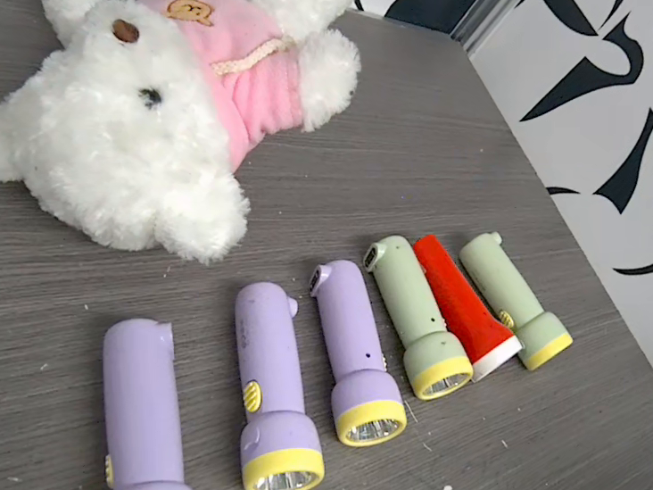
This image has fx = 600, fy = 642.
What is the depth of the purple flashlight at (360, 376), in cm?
38.9
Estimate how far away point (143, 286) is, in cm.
37.3
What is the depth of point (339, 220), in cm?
50.7
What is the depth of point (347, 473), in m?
0.387
